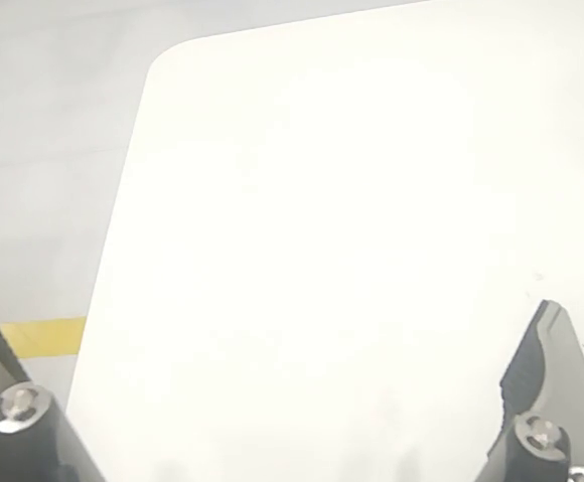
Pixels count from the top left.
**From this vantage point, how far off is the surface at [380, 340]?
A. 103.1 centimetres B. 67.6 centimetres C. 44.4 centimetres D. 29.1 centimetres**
D.

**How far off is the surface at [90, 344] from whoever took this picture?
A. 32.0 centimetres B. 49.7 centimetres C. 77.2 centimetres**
A.

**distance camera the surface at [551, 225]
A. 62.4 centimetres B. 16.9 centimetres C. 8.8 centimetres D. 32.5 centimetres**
D.

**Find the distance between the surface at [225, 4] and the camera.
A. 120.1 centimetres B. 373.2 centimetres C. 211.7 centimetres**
C.

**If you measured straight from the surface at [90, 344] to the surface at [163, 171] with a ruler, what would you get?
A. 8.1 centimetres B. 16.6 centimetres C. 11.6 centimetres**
B.

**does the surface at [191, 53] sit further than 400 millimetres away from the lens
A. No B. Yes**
B.

